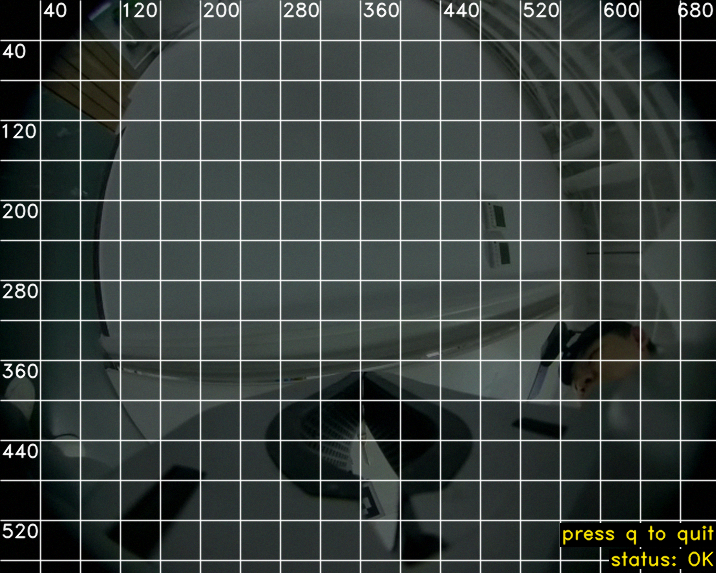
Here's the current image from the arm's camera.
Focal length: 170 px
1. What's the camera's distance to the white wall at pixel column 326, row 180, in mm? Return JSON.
{"answer_mm": 328}
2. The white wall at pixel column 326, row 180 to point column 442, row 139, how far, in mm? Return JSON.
{"answer_mm": 349}
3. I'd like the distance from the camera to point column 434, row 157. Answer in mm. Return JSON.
{"answer_mm": 358}
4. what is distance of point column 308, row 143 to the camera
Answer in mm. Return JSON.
{"answer_mm": 311}
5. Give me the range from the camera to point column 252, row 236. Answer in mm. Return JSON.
{"answer_mm": 314}
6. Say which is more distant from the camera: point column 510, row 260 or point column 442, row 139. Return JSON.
{"answer": "point column 510, row 260"}
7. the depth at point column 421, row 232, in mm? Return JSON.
{"answer_mm": 364}
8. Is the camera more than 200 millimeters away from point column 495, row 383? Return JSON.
{"answer": true}
